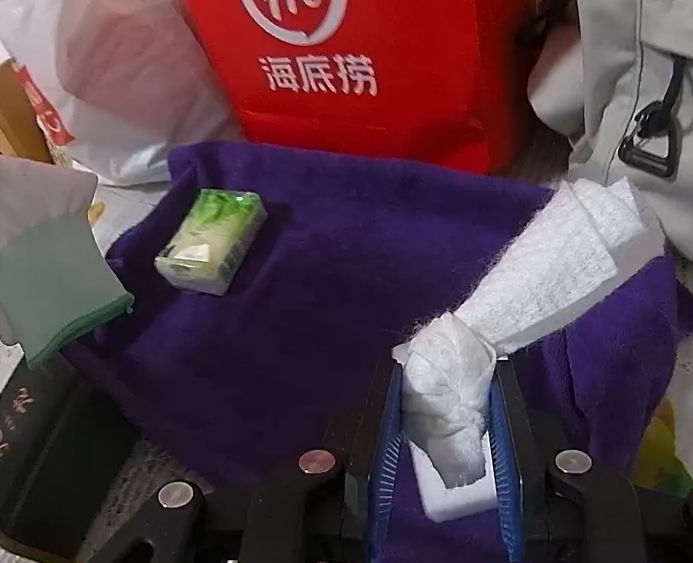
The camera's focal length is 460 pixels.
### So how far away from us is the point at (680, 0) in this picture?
The depth is 14.2 cm.

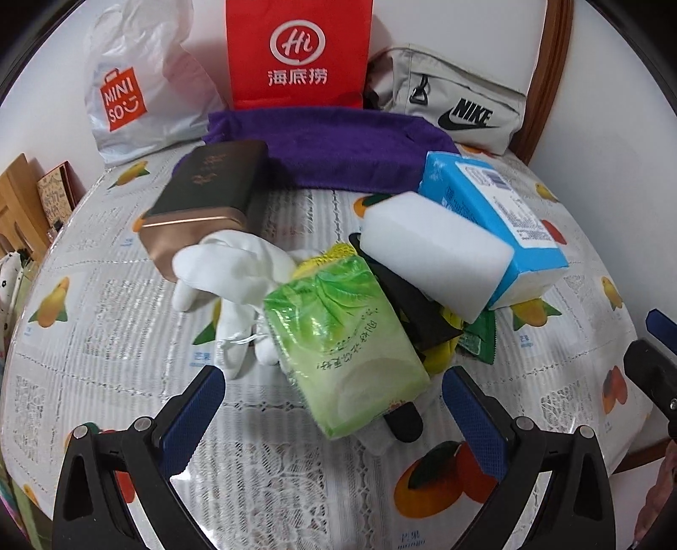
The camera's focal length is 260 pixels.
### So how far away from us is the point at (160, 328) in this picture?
The depth is 15.8 cm.

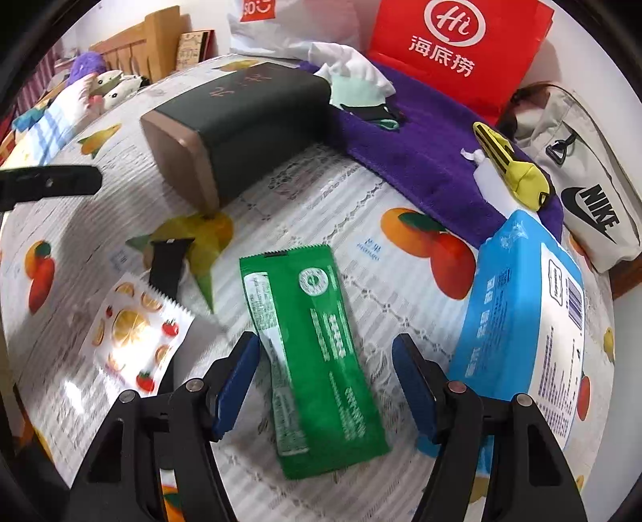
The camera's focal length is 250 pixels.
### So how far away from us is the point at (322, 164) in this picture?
The depth is 18.4 cm.

